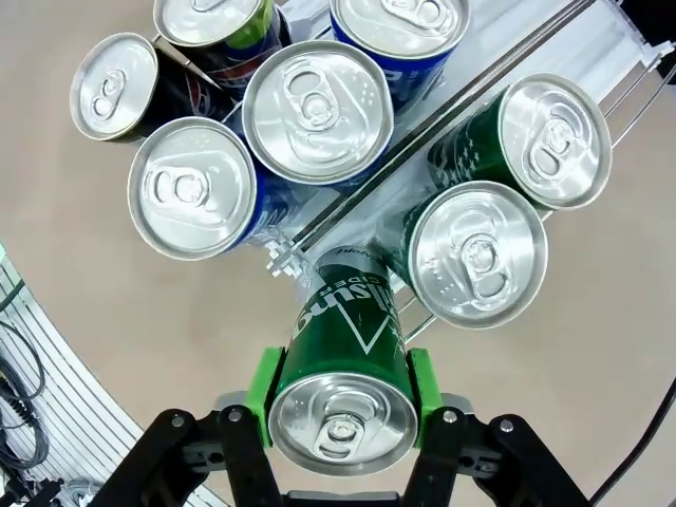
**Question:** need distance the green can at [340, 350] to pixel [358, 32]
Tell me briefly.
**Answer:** Approximately 107 mm.

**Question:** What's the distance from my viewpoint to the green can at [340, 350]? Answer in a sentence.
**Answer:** The green can at [340, 350] sits about 115 mm away.

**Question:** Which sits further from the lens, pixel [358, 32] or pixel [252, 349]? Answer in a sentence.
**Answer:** That's pixel [252, 349].

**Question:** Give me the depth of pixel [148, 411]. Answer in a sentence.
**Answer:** I'd say 306 mm.

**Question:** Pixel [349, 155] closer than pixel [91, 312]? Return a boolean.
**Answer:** true

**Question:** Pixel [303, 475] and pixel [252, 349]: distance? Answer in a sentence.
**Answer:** My estimate is 129 mm.

